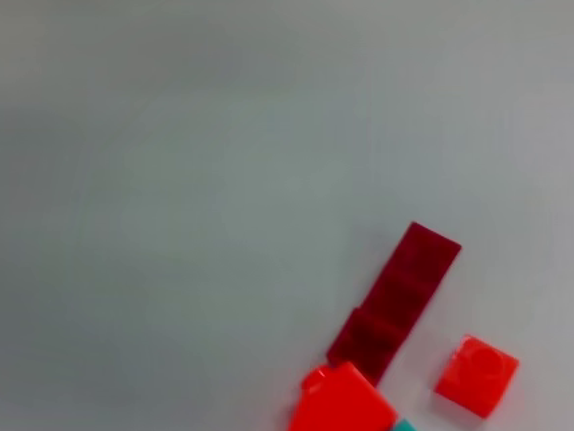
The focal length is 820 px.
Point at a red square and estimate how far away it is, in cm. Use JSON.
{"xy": [478, 376], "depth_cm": 21.5}
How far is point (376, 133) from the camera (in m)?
0.261
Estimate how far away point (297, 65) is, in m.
0.276
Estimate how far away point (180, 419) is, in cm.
21.8
